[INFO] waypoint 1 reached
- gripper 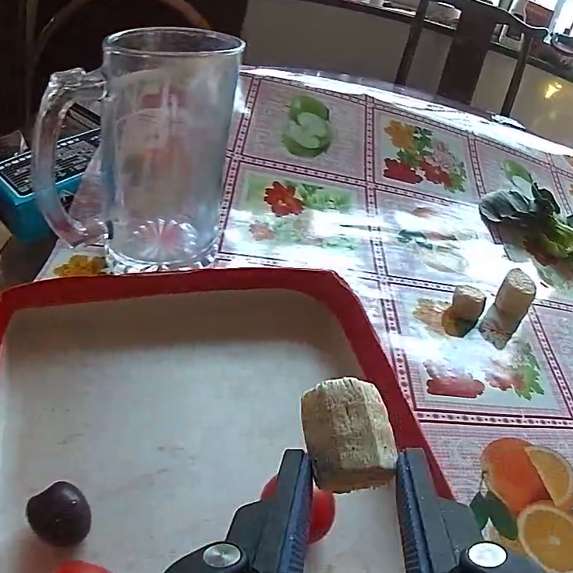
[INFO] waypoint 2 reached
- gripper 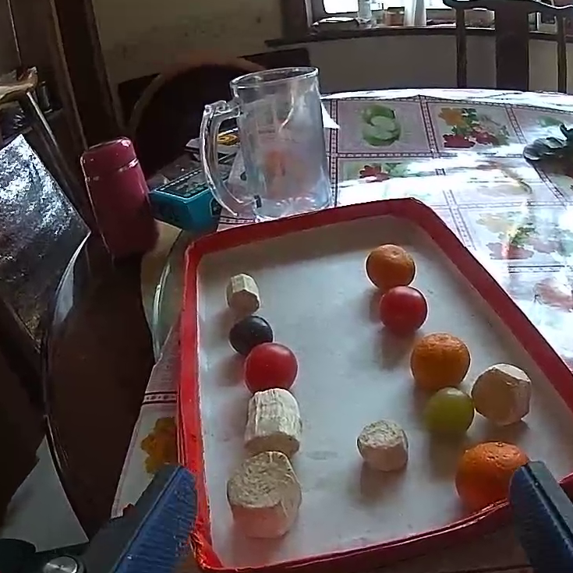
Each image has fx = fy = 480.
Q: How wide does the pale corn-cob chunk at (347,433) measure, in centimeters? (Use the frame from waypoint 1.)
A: 2.4
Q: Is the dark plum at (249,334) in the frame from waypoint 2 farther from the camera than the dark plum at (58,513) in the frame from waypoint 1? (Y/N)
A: Y
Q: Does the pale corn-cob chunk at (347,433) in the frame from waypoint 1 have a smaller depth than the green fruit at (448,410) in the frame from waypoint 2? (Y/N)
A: Y
